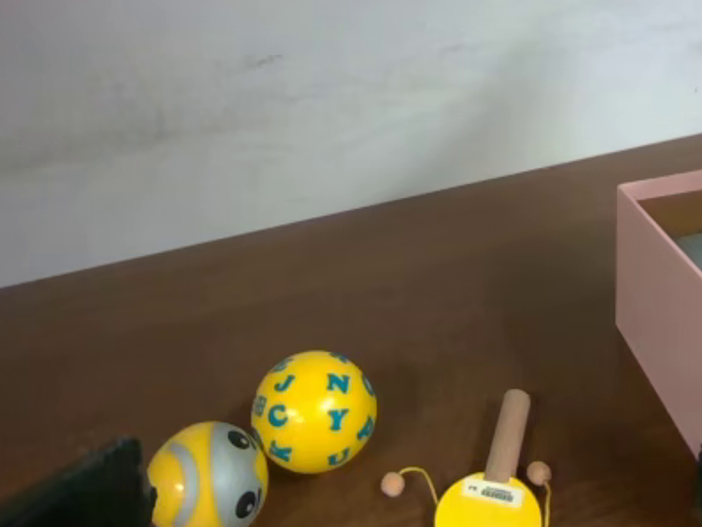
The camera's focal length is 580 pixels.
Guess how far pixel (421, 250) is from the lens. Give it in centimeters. 51.8
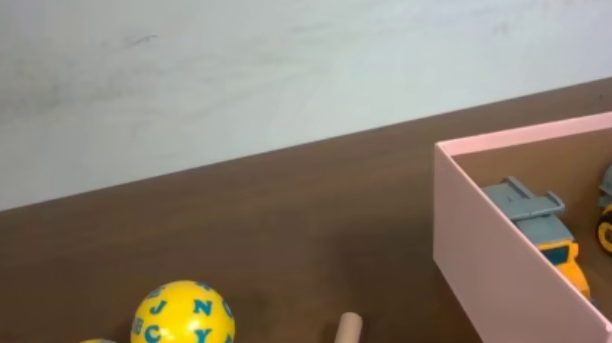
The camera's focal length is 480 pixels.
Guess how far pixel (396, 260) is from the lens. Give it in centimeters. 39.5
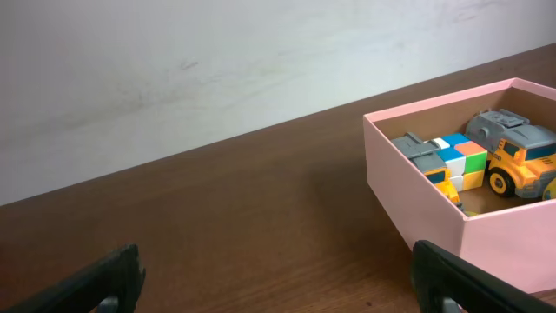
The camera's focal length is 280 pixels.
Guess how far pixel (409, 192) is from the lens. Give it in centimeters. 25.4
